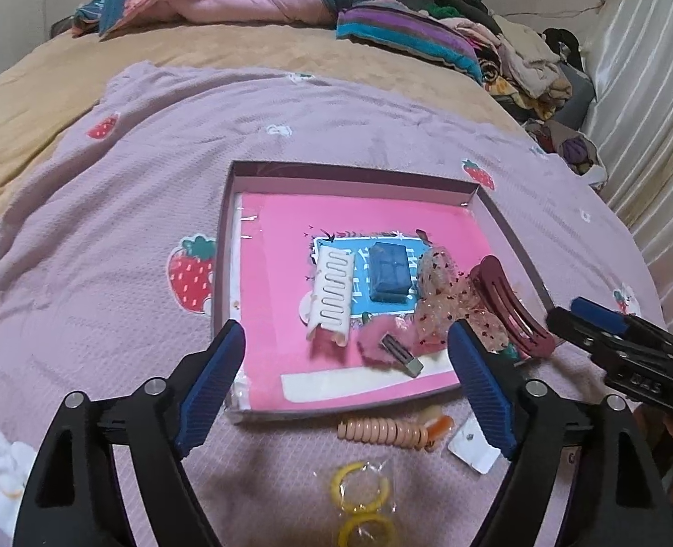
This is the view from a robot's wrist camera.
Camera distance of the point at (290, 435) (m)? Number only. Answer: 0.18
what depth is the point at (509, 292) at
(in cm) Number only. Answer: 25
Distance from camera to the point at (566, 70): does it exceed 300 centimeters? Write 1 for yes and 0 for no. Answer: 0
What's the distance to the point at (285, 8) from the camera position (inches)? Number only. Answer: 32
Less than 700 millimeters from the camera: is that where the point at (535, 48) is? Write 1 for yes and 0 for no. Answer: 0
